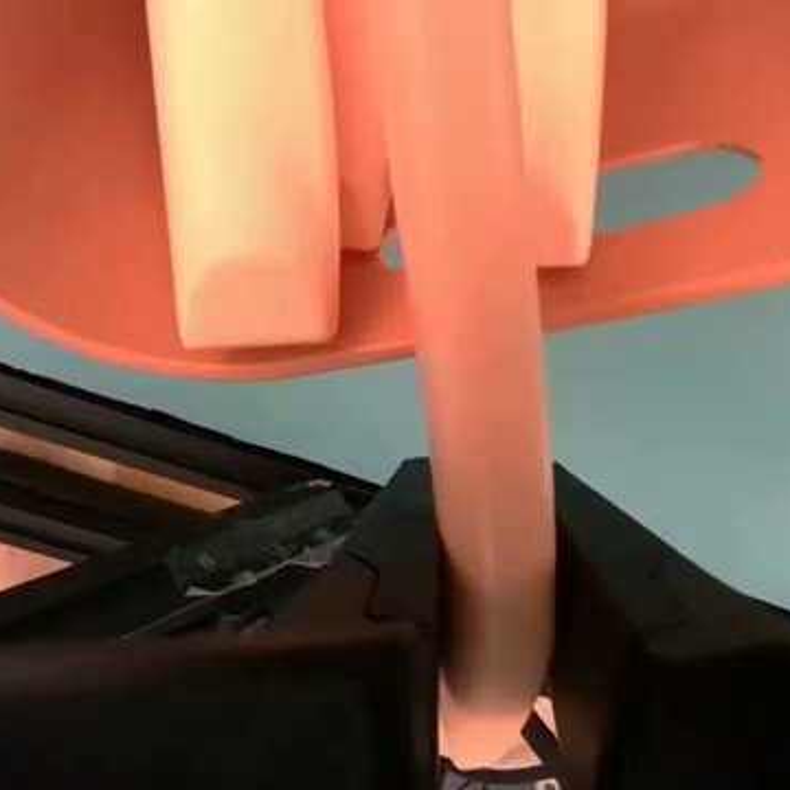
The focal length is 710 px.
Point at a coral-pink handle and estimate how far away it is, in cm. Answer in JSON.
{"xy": [450, 66], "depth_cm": 6.2}
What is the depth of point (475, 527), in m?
0.076
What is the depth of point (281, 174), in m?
0.075
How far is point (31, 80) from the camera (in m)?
0.093
